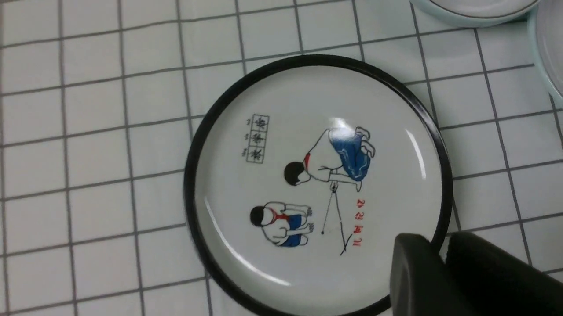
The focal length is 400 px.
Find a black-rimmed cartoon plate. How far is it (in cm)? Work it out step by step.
Position in the image: (316, 184)
Endpoints: (183, 185), (452, 185)
Apparent size = 452 − 183 = 269 px
Actual size ≈ 20.1 cm
Depth = focal length × actual size ÷ apparent size = 400 × 20.1 ÷ 269 = 29.9 cm
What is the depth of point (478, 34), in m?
0.341
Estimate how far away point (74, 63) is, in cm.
33.0
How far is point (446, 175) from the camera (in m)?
0.299
